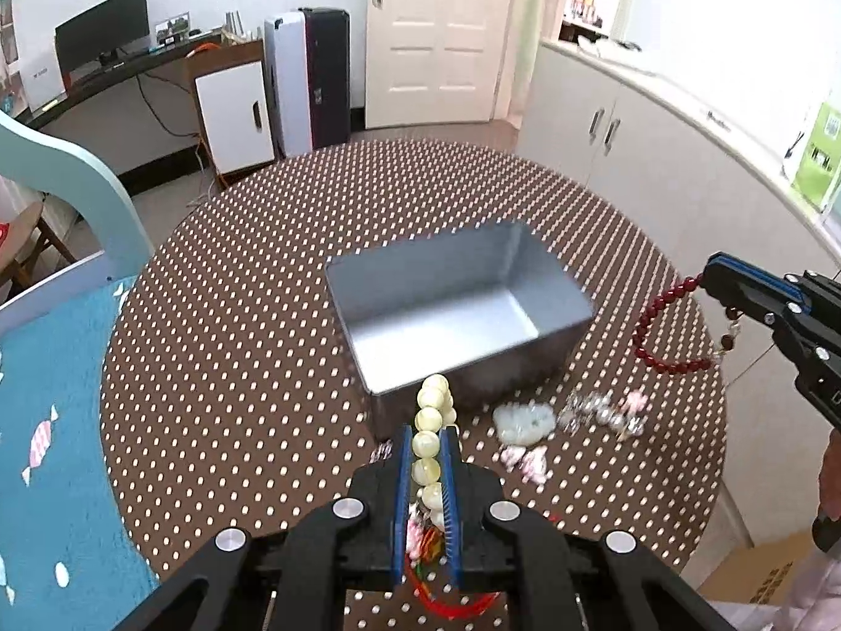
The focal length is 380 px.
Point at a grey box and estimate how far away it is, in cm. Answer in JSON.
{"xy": [477, 307], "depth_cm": 29.3}
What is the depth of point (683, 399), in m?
0.260
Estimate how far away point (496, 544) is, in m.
0.072
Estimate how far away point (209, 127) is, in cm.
114.5
